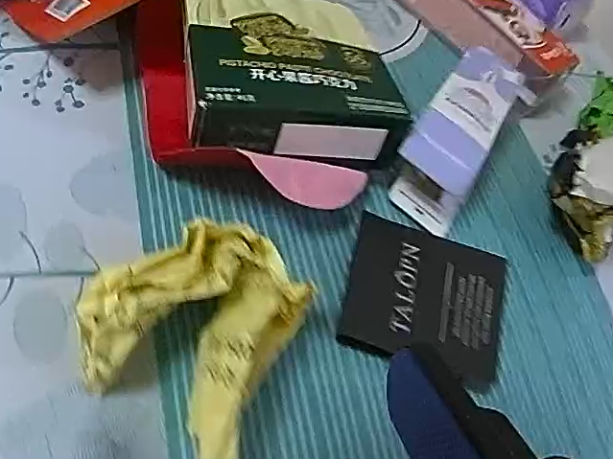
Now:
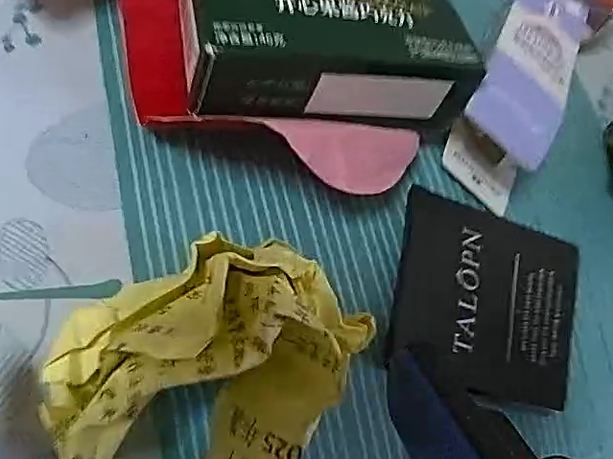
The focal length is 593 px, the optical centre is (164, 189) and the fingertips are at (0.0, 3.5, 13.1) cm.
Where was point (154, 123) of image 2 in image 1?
[163, 157]
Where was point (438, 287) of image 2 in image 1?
[381, 284]
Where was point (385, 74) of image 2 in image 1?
[333, 123]
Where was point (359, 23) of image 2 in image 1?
[312, 87]
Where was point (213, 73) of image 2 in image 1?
[205, 121]
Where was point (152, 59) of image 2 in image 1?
[164, 116]
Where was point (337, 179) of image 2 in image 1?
[294, 195]
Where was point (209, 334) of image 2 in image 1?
[190, 274]
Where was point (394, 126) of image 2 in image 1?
[345, 165]
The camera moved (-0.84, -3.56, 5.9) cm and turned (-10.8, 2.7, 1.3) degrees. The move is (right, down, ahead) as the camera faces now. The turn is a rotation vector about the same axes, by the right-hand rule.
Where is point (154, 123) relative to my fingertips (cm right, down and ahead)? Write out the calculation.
Match in image 1: (163, 157)
Lens distortion: small
Without the rotation = (163, 157) rotated by (10.8, -2.7, -1.3) degrees = (132, 43)
Shift in y = 43 - 123 = -80 px
Pixels from centre = 43 - 189 = -146 px
Depth = (focal length * move down - pixels from centre * move ahead) / shift = (593 * (-3.56) - (-146) * 5.9) / (-80) = (-2111.08 - (-861.4)) / (-80) = -1249.68 / (-80) = 15.6 cm
Right of the camera = (x - centre x) * depth / focal length = (154 - 164) * 15.6 / 593 = -0.3 cm
Down from the camera = (y - centre y) * depth / focal length = (123 - 189) * 15.6 / 593 = -1.7 cm
Offset = (right, down, depth) - fingertips = (-0.3, -1.7, 15.6) - (0.0, 3.5, 13.1) = (-0.3, -5.2, 2.5) cm
Would closing now pinch that exact spot? no
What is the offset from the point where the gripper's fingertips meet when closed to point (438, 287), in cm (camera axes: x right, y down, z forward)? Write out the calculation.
Match in image 1: (381, 284)
Lens distortion: large, but it has little effect on this depth
Without the rotation = (381, 284) rotated by (10.8, -2.7, -1.3) degrees = (348, 166)
Shift in y = 166 - 287 = -121 px
Pixels from centre = 166 - 189 = -23 px
Depth = (focal length * move down - pixels from centre * move ahead) / shift = (593 * (-3.56) - (-23) * 5.9) / (-121) = (-2111.08 - (-135.7)) / (-121) = -1975.38 / (-121) = 16.3 cm
Right of the camera: about 8.3 cm
Down from the camera: about 3.0 cm
Offset = (right, down, depth) - fingertips = (8.3, 3.0, 16.3) - (0.0, 3.5, 13.1) = (8.3, -0.5, 3.2) cm
Would closing now pinch that exact spot? no
